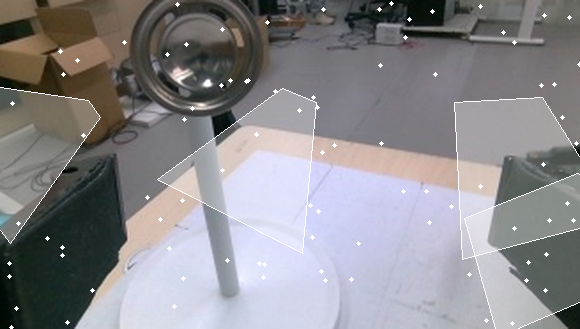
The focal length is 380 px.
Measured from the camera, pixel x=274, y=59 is 3.14 metres away.
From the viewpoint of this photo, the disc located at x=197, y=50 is 0.21 metres away.
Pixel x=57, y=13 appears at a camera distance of 2.08 metres.
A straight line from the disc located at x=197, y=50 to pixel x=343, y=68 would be 2.75 metres long.
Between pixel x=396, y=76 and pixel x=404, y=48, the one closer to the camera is pixel x=396, y=76.
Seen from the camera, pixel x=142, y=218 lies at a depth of 0.51 metres.
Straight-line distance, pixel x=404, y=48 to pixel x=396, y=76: 0.66 metres.
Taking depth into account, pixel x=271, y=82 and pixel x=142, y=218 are 2.28 metres apart.
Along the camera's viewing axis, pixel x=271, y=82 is 2.69 metres out.
